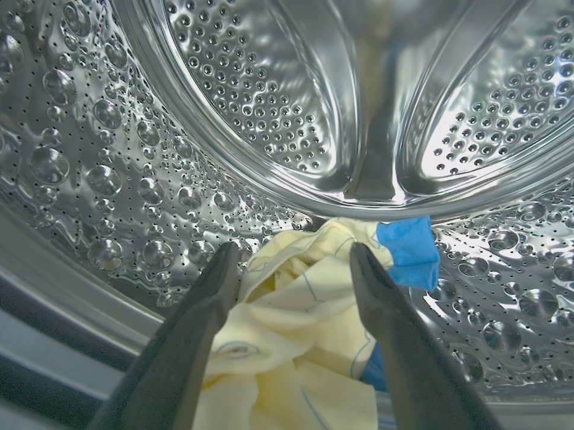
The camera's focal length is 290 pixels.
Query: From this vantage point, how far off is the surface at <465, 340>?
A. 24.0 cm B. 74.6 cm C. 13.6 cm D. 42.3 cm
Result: A
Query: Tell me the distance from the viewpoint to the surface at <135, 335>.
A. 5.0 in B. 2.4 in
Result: A
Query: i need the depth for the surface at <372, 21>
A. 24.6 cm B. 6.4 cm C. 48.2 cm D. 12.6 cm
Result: A
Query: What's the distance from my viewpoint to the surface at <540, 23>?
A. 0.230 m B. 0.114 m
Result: A
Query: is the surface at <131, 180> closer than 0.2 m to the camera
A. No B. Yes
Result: A
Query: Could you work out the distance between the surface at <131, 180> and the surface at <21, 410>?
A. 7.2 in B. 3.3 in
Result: A
